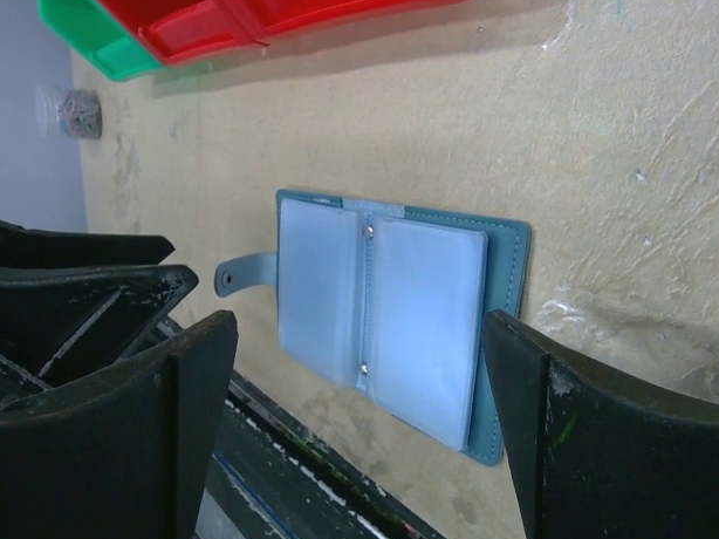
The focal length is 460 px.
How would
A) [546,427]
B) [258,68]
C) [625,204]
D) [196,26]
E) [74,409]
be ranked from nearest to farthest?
[74,409], [546,427], [625,204], [196,26], [258,68]

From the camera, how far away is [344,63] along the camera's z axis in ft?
0.738

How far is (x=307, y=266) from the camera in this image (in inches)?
9.94

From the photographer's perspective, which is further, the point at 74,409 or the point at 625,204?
the point at 625,204

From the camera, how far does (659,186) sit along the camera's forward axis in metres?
0.134

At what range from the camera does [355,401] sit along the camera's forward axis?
25.7cm

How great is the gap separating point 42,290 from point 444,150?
18.1cm

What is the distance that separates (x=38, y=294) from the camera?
0.643 feet

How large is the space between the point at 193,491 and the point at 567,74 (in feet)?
0.542

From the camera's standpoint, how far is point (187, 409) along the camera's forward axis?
0.108m

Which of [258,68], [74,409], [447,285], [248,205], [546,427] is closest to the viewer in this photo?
[74,409]

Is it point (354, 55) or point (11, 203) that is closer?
point (354, 55)

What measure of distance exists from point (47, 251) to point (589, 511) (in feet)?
0.961

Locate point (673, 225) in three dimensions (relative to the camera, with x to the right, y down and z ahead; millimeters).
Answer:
(92, -13, 133)

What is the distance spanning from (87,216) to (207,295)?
0.400 m

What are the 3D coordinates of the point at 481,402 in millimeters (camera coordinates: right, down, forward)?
(50, 54, 187)

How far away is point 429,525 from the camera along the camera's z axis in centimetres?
22.6

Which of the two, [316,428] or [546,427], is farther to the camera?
[316,428]

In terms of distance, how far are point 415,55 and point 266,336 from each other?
20.6cm

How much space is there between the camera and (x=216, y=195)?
1.138 feet

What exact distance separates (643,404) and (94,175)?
675mm

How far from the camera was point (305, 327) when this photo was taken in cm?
26.0

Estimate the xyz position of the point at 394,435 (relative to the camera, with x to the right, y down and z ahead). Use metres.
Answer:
(0.018, 0.086, 0.237)
